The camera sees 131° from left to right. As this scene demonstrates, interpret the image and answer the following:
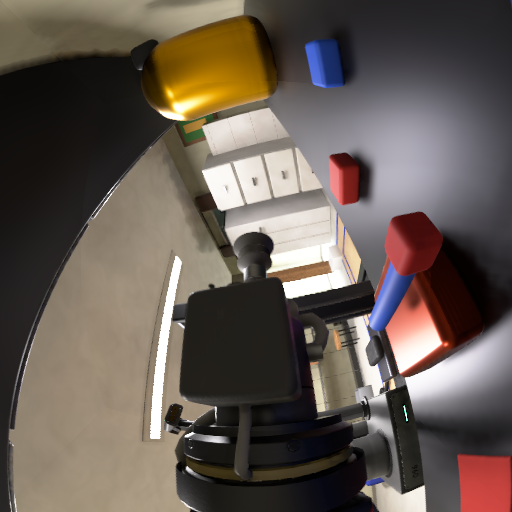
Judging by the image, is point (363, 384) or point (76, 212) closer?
point (76, 212)

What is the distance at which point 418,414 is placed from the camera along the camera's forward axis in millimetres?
202

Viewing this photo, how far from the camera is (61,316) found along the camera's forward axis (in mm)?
1346

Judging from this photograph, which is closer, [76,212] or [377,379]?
[76,212]

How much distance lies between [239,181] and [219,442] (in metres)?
4.027

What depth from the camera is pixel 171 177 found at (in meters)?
4.136

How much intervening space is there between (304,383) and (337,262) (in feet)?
15.040

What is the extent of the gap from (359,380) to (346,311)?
108.19 inches

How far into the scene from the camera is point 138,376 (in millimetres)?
2086

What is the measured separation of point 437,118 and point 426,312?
159 mm

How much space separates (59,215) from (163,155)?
394.2 cm

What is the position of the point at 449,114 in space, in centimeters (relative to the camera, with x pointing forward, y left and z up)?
(9.9, -14.7, 10.8)

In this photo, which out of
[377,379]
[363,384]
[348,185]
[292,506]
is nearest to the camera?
[292,506]

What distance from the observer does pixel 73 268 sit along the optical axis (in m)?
1.602

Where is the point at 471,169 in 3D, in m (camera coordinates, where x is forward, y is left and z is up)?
(0.099, -0.157, 0.063)

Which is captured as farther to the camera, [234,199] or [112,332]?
[234,199]

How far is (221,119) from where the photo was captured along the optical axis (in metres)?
3.489

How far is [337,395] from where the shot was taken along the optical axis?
162.30 inches

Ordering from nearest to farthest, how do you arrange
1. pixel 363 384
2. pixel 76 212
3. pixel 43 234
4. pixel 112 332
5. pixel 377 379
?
pixel 43 234 → pixel 76 212 → pixel 112 332 → pixel 377 379 → pixel 363 384

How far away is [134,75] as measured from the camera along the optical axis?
1102mm

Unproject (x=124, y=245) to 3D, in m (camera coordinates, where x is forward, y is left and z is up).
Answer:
(2.457, 1.642, 0.131)

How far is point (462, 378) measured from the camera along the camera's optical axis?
4.93 inches

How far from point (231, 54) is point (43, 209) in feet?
2.813
